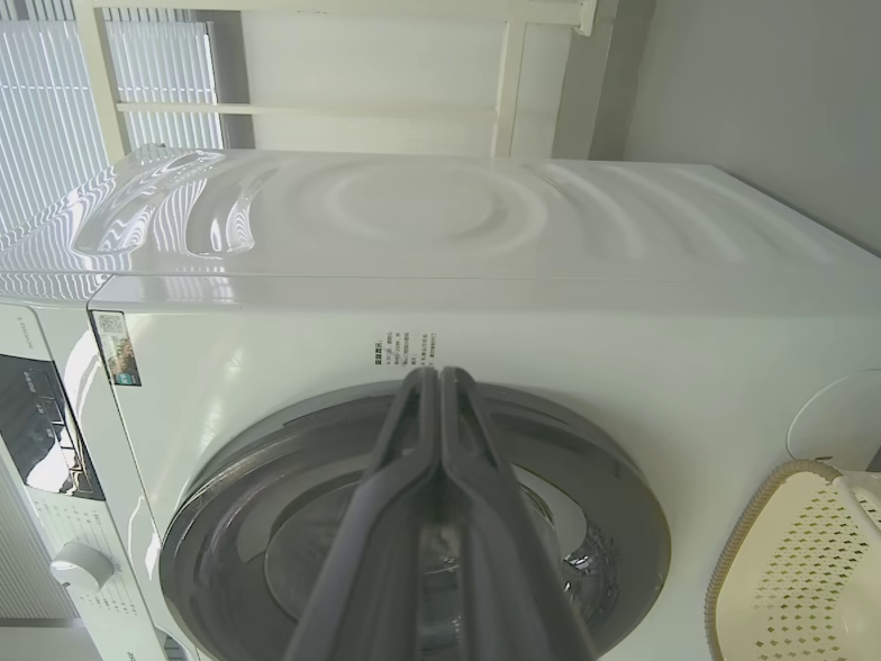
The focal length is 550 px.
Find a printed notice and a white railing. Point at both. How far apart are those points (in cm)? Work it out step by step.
Printed notice: at (407, 346), depth ~ 42.0 cm
White railing: at (511, 9), depth ~ 114.1 cm
Gap in the image plane ~ 71.9 cm
Depth gap = 114.1 - 42.0 = 72.1 cm
Total distance = sqrt(gap in the image plane**2 + depth gap**2) = sqrt(71.9**2 + 72.1**2) = 101.8 cm
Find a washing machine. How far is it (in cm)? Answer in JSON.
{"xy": [192, 326], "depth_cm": 40.0}
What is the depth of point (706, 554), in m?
0.576
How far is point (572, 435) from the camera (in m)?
0.426
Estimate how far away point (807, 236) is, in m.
0.570
